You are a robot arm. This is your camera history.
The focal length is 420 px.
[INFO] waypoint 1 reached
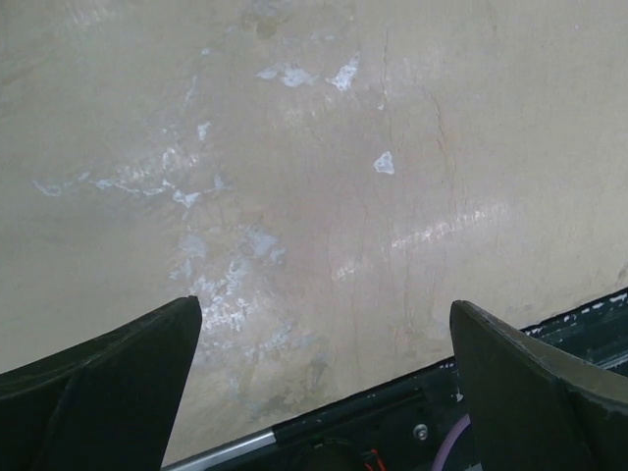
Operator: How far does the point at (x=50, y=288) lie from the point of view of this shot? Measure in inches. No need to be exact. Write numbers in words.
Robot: twelve inches
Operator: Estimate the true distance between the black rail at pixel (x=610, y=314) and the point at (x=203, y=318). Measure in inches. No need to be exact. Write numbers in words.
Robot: fourteen inches
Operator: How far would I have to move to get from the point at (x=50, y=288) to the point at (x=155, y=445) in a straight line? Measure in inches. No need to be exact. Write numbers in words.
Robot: nine inches
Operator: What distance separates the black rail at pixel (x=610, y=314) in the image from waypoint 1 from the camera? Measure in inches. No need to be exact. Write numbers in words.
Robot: fifteen inches
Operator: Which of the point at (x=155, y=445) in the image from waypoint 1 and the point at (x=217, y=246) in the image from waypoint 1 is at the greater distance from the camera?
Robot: the point at (x=217, y=246) in the image from waypoint 1
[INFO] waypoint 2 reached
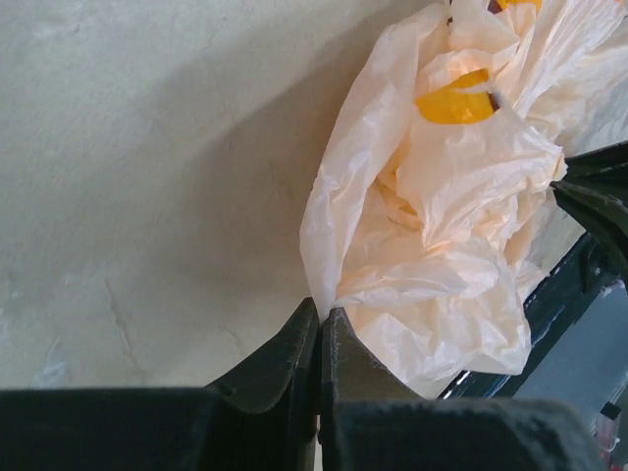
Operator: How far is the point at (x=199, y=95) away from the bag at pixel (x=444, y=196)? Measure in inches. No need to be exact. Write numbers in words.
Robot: four inches
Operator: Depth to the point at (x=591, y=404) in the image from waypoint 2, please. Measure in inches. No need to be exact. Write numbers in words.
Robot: twenty-seven inches
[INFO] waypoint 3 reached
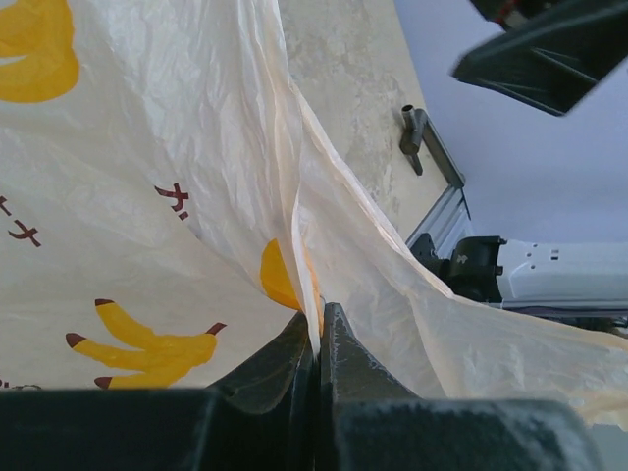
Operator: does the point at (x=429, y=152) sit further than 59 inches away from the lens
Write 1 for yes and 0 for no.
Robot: 0
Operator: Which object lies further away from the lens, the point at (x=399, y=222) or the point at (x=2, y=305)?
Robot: the point at (x=399, y=222)
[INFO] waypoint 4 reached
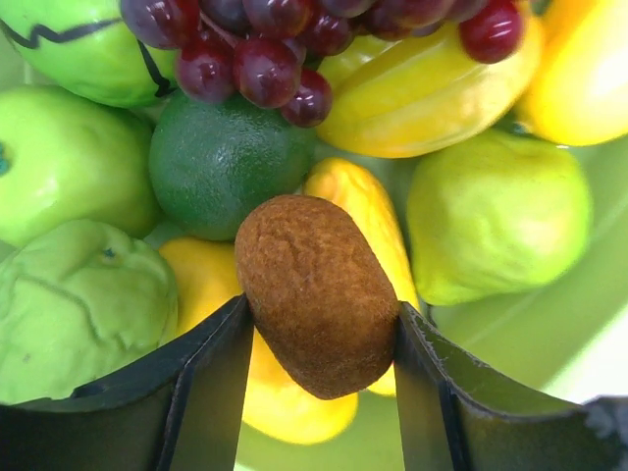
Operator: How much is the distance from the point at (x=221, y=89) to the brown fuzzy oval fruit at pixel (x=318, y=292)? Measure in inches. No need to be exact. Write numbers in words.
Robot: three inches
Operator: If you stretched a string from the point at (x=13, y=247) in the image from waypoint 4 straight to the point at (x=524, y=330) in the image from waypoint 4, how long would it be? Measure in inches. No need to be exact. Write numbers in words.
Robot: nine inches
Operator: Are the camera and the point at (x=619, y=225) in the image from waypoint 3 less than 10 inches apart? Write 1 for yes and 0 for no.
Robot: 0
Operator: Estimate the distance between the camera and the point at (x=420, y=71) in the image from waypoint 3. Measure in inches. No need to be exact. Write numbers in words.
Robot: thirty inches
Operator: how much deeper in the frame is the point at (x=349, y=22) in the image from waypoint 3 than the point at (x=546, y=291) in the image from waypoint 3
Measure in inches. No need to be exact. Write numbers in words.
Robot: five inches
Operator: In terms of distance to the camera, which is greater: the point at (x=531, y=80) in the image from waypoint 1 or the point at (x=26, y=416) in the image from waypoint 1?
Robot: the point at (x=531, y=80) in the image from waypoint 1
